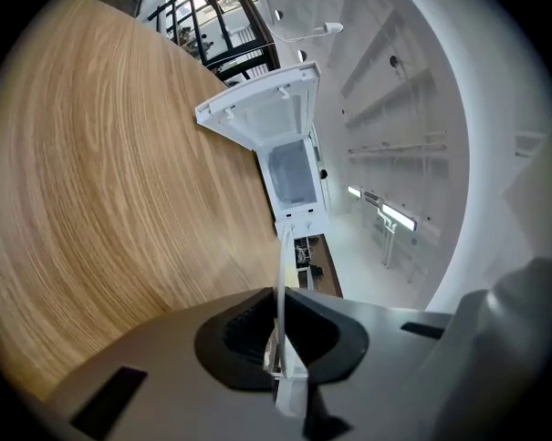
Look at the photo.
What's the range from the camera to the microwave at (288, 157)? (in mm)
The microwave at (288, 157) sits about 594 millimetres away.
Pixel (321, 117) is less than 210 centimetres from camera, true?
no
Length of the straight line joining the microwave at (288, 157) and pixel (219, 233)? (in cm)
Approximately 49.2 centimetres.
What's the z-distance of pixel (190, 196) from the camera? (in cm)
Depth: 19.8 centimetres.
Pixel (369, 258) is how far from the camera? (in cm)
The depth is 343.2 centimetres.
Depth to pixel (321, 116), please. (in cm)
494.9 centimetres.
